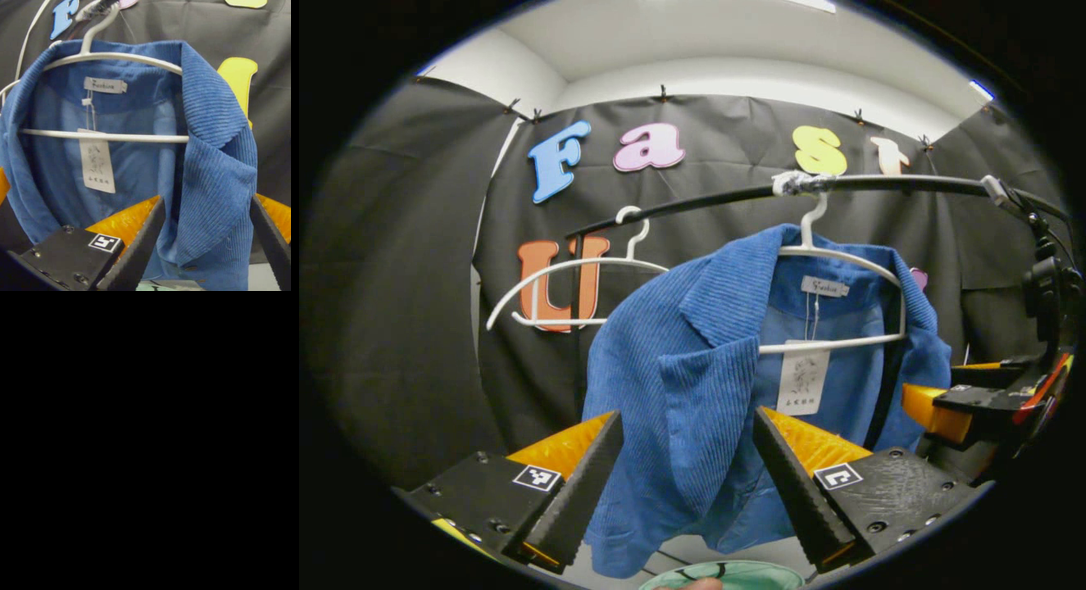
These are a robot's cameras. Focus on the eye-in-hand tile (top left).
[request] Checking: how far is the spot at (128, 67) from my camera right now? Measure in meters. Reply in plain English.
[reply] The range from the camera to the spot at (128, 67) is 0.170 m.
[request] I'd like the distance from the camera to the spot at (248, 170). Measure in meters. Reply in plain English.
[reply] The range from the camera to the spot at (248, 170) is 0.131 m.
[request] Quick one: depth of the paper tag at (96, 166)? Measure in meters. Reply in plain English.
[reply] The paper tag at (96, 166) sits 0.220 m from the camera.
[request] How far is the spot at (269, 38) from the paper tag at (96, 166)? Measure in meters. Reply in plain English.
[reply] Going straight from the spot at (269, 38) to the paper tag at (96, 166) covers 0.714 m.
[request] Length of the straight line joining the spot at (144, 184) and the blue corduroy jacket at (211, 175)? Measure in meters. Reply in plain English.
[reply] From the spot at (144, 184) to the blue corduroy jacket at (211, 175) it is 0.103 m.
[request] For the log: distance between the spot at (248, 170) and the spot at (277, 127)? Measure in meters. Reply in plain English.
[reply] Measured in 3D, the distance from the spot at (248, 170) to the spot at (277, 127) is 0.516 m.
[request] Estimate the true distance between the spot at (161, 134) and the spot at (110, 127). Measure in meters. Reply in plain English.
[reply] The Euclidean distance from the spot at (161, 134) to the spot at (110, 127) measures 0.061 m.
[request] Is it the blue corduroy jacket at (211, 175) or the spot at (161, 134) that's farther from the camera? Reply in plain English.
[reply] As for the blue corduroy jacket at (211, 175) and the spot at (161, 134), the farther away is the spot at (161, 134).
